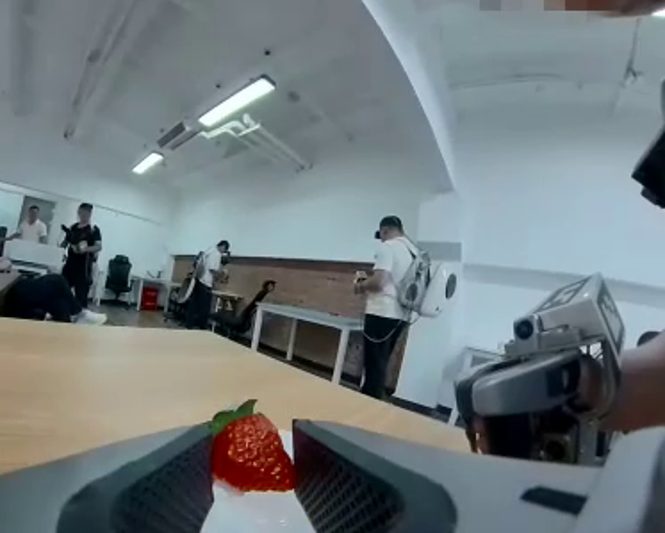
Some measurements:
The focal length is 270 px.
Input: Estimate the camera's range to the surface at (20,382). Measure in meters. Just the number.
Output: 0.13
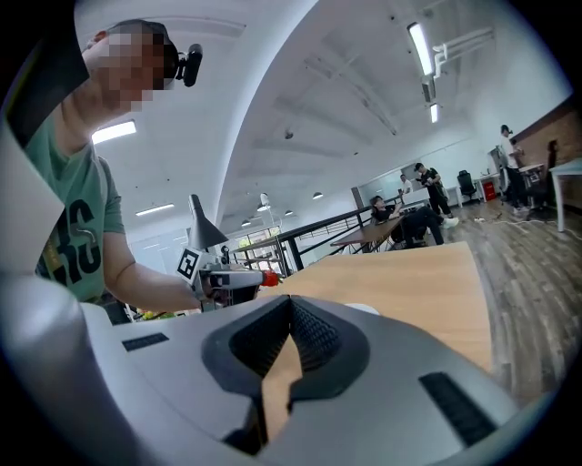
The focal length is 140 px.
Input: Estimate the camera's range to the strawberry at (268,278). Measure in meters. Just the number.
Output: 0.24
